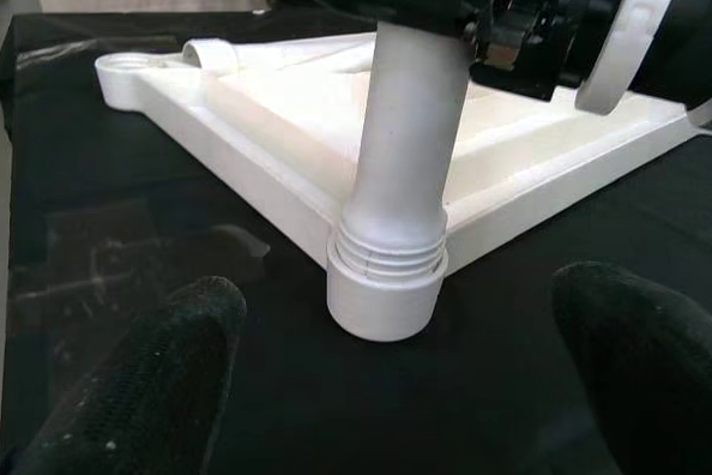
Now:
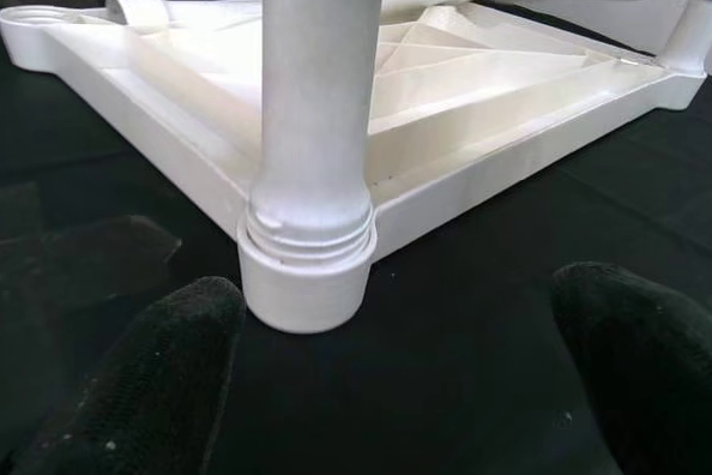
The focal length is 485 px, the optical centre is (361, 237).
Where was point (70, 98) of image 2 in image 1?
[156, 128]
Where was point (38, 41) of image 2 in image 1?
[130, 84]
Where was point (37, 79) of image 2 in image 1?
[126, 117]
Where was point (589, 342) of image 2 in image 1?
on the gripper
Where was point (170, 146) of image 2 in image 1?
[250, 168]
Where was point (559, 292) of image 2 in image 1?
on the gripper
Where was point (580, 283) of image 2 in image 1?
on the gripper
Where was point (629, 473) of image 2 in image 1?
on the gripper
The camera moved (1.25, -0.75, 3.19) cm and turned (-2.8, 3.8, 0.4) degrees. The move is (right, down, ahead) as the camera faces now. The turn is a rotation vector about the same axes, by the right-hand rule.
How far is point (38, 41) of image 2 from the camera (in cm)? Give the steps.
In image 1: (130, 84)
Lens distortion: small
Corrected for the turn = (130, 84) rotated by (2.8, -3.8, -0.4) degrees = (84, 53)
Disparity in x = 84 - 38 = 46 px
Pixels from centre = 84 - 361 = -277 px
Depth = (focal length * move right - pixels from centre * move ahead) / disparity = (485 * 1.25 - (-277) * 3.19) / 46 = (606.25 - (-883.63)) / 46 = 1489.88 / 46 = 32.4 cm
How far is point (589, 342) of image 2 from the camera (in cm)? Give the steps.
In image 1: it moves with the camera, so can't triangulate
Depth ~ 8.6 cm
